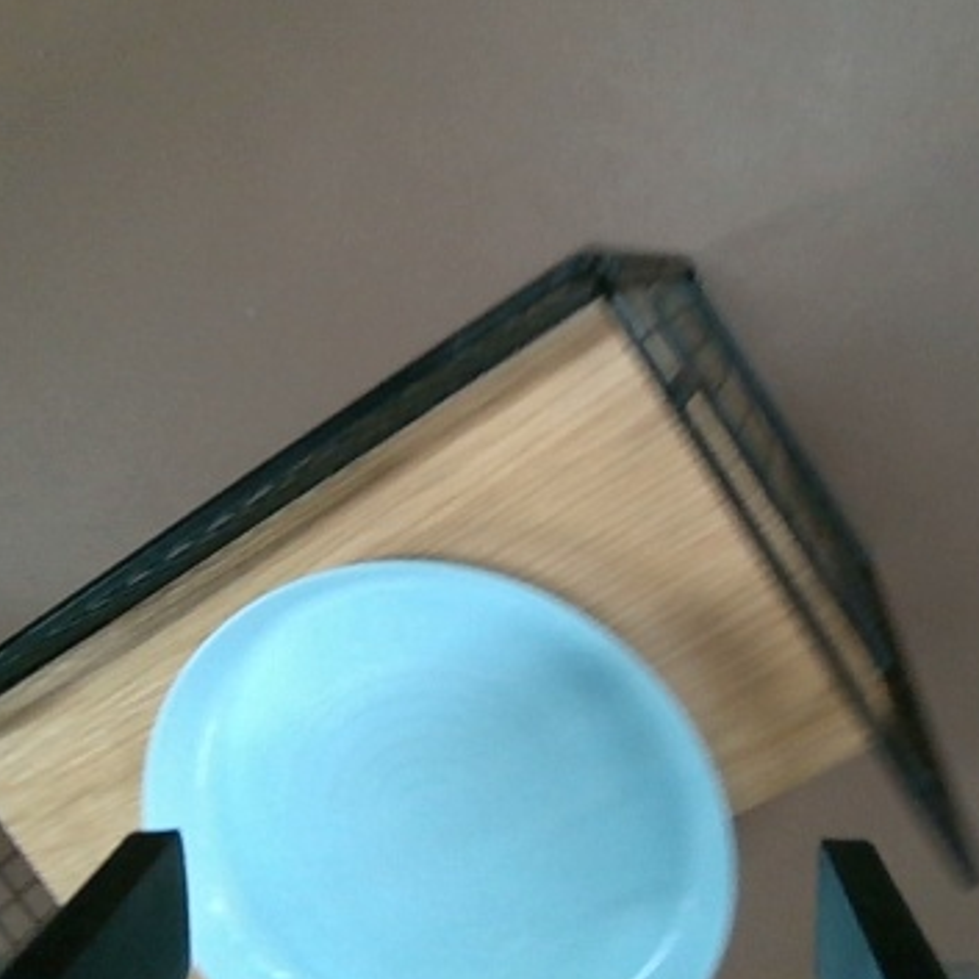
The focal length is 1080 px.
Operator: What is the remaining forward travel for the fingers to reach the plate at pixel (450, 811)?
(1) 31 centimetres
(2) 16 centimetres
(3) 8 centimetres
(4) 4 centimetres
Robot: 2
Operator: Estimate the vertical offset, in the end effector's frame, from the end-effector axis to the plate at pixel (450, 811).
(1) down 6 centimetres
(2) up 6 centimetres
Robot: 1
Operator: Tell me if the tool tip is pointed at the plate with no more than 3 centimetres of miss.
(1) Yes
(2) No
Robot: 2
